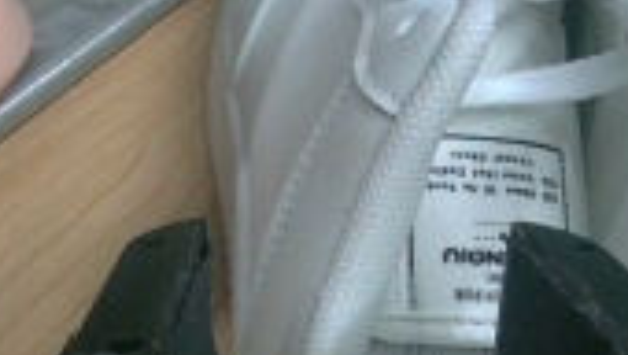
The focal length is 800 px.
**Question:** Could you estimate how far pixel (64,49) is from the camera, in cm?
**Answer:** 23.4 centimeters.

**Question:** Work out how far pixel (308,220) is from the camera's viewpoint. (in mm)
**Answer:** 134 millimeters.

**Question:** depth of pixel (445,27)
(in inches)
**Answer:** 5.1 inches.

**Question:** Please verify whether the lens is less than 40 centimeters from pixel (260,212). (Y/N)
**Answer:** Y.

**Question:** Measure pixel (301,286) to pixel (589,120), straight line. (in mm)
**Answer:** 93 millimeters.

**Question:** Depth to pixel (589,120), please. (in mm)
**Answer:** 187 millimeters.

